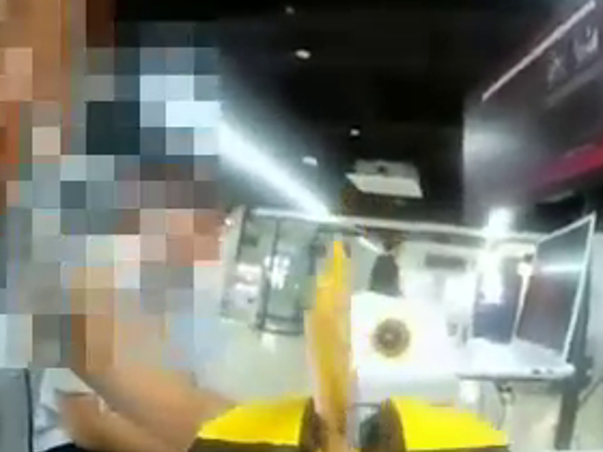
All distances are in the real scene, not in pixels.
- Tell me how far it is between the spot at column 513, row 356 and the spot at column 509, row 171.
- 0.367 m
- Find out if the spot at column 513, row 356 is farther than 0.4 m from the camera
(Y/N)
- Y
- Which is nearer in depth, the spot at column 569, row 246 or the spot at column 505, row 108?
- the spot at column 569, row 246
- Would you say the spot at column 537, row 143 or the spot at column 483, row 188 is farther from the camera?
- the spot at column 483, row 188
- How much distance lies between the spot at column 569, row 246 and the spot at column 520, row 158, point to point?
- 0.203 m
